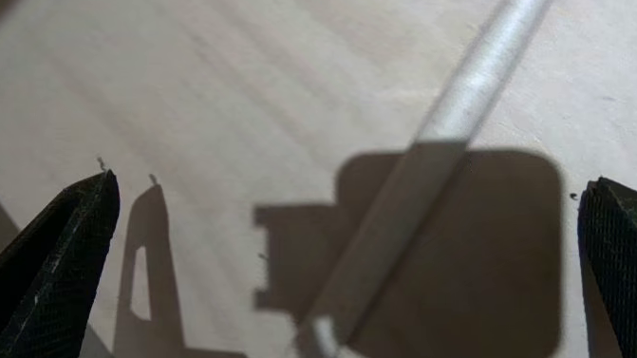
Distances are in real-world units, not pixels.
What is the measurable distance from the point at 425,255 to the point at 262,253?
0.035 meters

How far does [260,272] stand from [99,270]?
0.038 meters

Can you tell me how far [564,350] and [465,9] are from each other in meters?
0.071

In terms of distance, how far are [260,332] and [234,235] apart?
2.3cm

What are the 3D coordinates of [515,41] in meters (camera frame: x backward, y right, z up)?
(-0.123, 0.038, 0.027)

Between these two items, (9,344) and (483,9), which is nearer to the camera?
(9,344)

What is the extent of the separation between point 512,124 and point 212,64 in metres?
0.064

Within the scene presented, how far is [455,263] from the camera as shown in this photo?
0.127 metres

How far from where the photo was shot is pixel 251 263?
0.444 feet

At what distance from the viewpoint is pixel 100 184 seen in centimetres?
11.2

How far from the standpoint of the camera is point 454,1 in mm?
127

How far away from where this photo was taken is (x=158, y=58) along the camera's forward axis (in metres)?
0.138

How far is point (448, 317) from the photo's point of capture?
12.8 cm

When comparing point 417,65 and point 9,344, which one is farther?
point 417,65

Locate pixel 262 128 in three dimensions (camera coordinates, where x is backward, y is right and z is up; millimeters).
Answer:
(-134, -12, 11)

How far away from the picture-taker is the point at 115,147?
0.460 ft

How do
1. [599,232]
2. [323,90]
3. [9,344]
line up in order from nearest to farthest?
[9,344], [599,232], [323,90]

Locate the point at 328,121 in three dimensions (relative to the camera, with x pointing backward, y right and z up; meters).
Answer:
(-0.132, 0.002, 0.012)

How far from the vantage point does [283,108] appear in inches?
5.24

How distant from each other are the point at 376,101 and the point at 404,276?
3.7 cm

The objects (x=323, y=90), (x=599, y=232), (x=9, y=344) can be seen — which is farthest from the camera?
(x=323, y=90)

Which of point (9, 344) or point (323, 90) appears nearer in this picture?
point (9, 344)

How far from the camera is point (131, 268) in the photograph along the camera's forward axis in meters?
0.141
